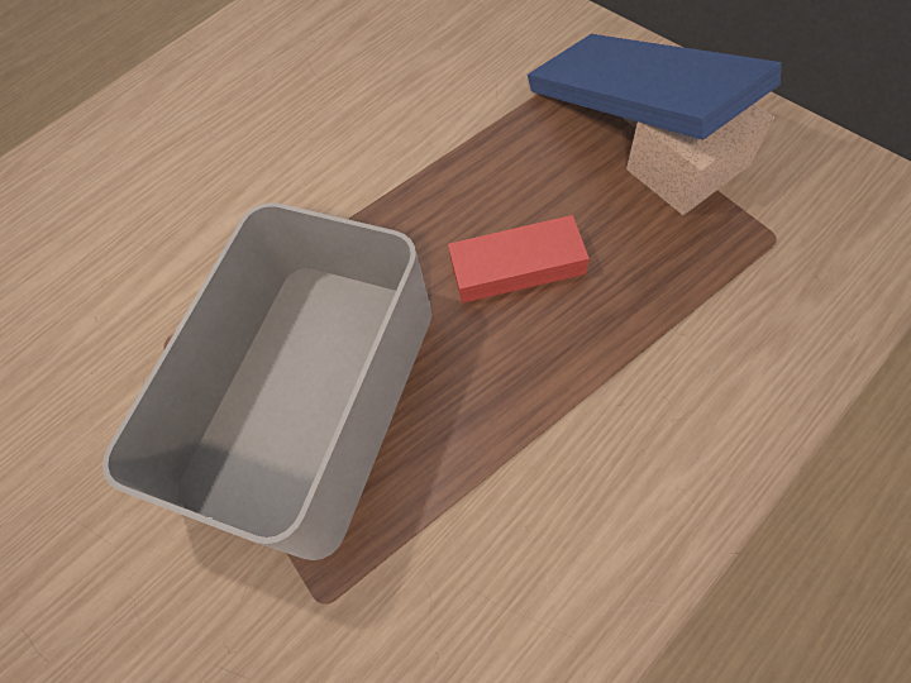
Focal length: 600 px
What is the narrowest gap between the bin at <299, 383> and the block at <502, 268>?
0.9 in.
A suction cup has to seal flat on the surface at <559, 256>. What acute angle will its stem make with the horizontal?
90 degrees.
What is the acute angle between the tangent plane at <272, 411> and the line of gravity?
90 degrees.
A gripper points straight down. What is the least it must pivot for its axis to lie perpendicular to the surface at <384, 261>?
90 degrees.
